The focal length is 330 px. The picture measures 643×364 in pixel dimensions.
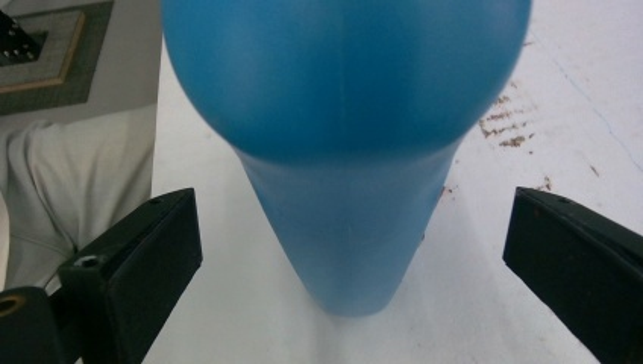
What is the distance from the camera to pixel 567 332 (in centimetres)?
16.1

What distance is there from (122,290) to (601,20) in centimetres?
35.4

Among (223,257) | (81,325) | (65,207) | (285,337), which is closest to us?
(81,325)

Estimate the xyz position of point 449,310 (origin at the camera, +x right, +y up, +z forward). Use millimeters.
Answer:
(67, -67, 170)

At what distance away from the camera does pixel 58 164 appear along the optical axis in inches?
14.92

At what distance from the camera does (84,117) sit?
3.818 feet

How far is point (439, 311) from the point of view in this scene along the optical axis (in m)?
0.170

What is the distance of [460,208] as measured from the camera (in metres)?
0.195

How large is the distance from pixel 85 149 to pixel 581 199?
47.9 centimetres

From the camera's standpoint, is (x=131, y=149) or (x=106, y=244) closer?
(x=106, y=244)

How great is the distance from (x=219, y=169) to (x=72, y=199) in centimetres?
27.5

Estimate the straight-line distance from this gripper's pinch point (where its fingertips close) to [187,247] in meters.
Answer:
0.052

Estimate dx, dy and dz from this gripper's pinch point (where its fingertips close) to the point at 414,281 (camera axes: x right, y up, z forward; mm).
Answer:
(42, -48, 66)

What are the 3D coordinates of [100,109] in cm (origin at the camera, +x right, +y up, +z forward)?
(-79.0, 25.7, 117.5)

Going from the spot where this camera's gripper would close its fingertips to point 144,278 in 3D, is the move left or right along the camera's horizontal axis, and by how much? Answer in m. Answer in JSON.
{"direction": "left", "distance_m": 0.046}

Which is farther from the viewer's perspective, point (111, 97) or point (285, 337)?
point (111, 97)

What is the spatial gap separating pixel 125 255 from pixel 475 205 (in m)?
0.184

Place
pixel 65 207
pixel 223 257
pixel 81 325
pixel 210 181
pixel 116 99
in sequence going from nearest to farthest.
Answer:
pixel 81 325 < pixel 223 257 < pixel 210 181 < pixel 65 207 < pixel 116 99

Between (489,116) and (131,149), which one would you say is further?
(131,149)

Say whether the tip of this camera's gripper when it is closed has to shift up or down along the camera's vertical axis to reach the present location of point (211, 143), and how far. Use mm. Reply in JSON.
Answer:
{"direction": "up", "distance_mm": 34}

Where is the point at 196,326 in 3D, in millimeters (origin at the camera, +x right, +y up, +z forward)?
(-67, -78, 177)

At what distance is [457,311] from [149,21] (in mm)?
1627

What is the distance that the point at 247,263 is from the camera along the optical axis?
191mm

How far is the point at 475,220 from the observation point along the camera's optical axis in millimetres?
191

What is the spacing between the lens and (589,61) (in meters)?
0.238

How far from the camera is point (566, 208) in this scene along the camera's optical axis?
80mm

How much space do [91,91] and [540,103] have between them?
144.3 centimetres
